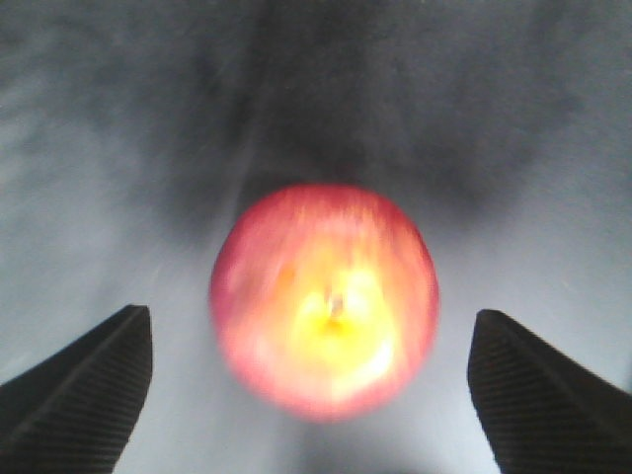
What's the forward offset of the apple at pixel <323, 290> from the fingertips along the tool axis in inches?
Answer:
about 1.3 inches
